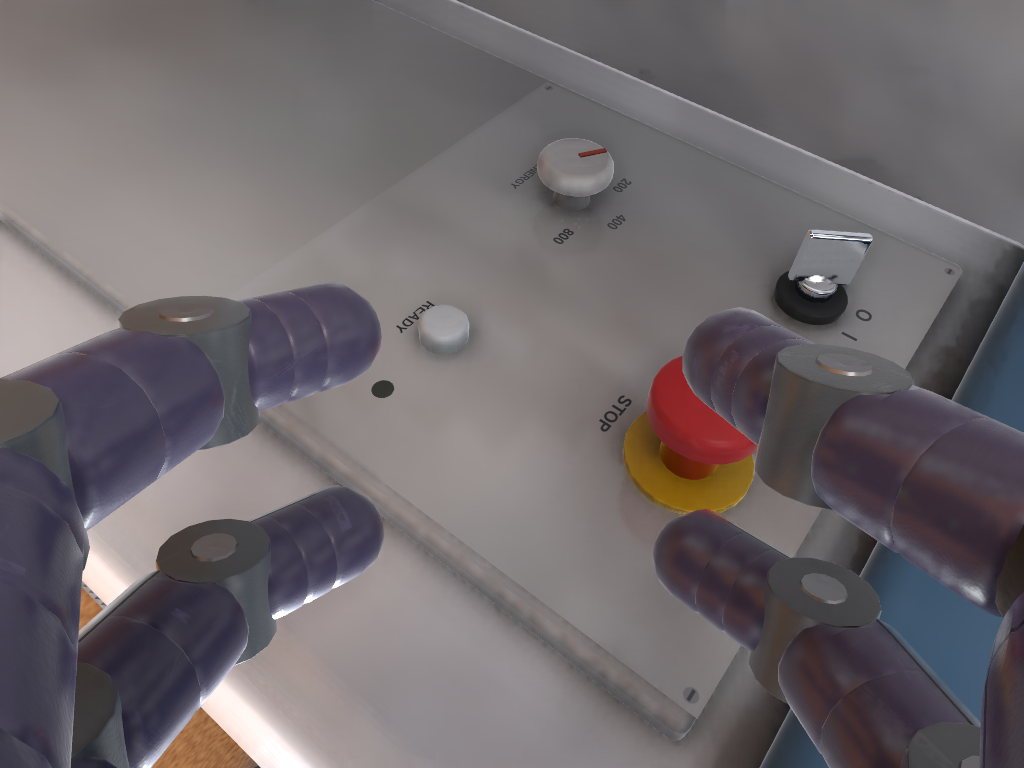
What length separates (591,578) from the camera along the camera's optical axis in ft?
0.687

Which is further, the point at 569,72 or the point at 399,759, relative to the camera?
the point at 569,72

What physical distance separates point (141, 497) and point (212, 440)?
13.1cm

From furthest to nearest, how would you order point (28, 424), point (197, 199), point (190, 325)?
point (197, 199) > point (190, 325) > point (28, 424)

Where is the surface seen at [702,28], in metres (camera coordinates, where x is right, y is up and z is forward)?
(0.119, 0.221, 0.476)

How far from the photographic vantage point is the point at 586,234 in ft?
0.979

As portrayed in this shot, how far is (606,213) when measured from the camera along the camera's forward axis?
307 mm

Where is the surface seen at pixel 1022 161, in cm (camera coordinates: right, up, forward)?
(27.4, 11.9, 41.0)

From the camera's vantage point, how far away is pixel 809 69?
451mm

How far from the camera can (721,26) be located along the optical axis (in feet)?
1.535

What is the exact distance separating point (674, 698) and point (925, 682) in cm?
8.4

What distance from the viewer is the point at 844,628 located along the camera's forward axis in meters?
0.127

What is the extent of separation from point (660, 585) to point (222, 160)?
0.799 feet

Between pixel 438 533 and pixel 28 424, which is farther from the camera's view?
pixel 438 533

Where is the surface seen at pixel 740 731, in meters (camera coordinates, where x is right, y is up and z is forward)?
(0.059, -0.089, 0.197)

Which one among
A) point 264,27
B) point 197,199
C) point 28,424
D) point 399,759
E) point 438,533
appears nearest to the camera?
point 28,424

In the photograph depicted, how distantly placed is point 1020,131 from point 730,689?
35.9 centimetres

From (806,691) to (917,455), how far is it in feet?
0.161

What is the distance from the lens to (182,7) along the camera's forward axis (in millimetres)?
395

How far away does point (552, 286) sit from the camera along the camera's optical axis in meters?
0.280

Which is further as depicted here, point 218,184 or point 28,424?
point 218,184

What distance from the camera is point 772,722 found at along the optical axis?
0.199 metres

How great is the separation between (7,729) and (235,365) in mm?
72
